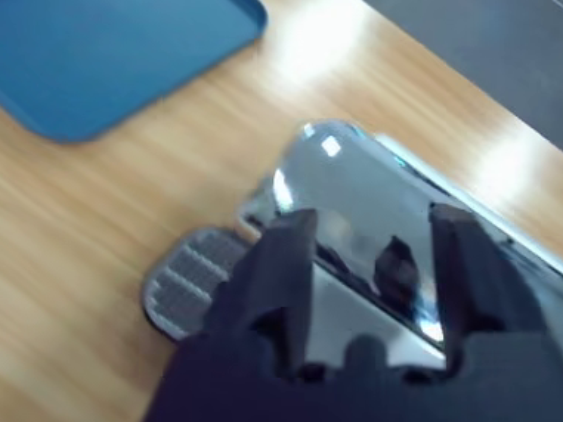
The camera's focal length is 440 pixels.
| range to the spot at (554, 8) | 75.0 inches |
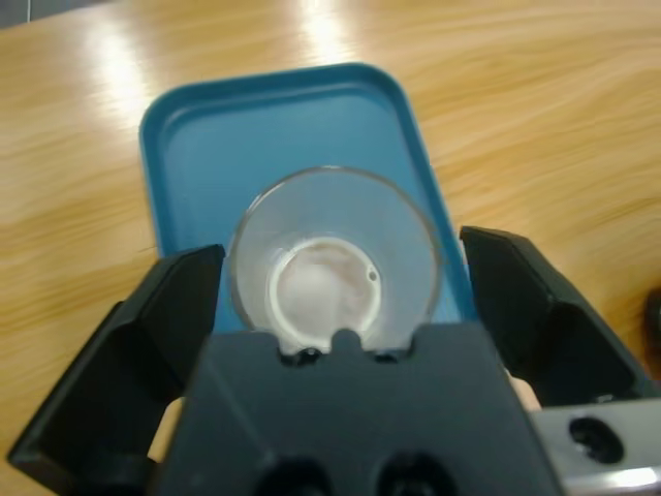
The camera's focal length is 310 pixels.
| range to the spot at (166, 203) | 7.1 inches |
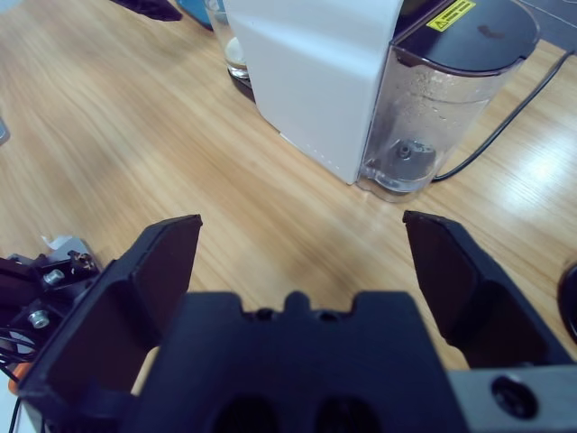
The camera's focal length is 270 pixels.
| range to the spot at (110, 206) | 13.2 inches |
